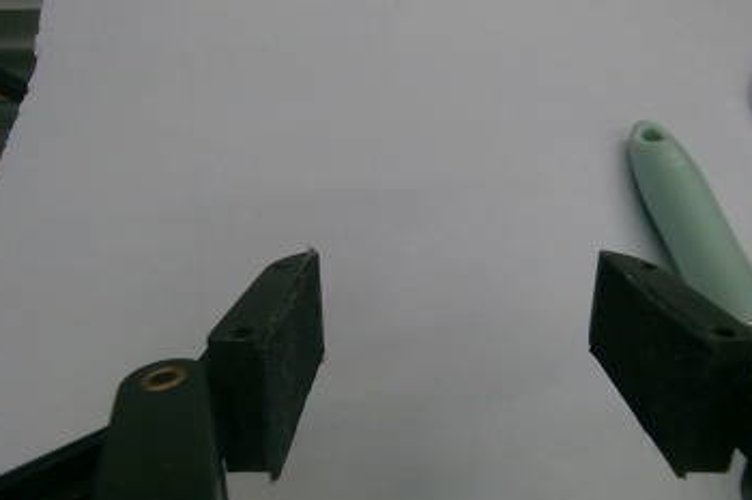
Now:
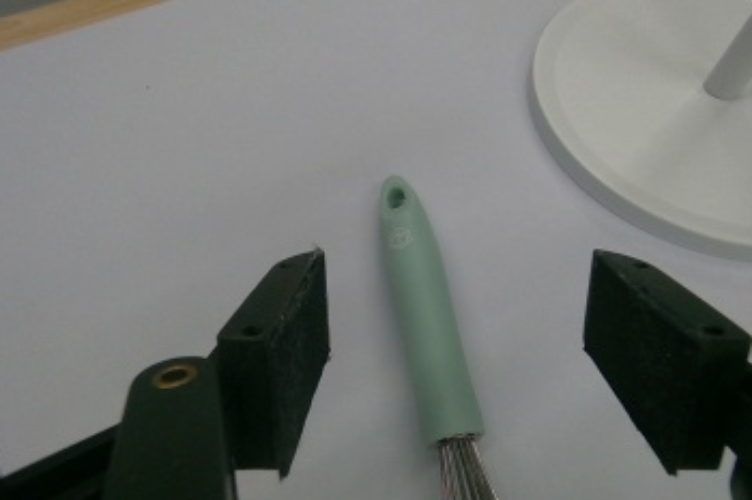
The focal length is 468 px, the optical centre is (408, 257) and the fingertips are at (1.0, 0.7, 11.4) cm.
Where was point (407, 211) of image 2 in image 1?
[667, 145]
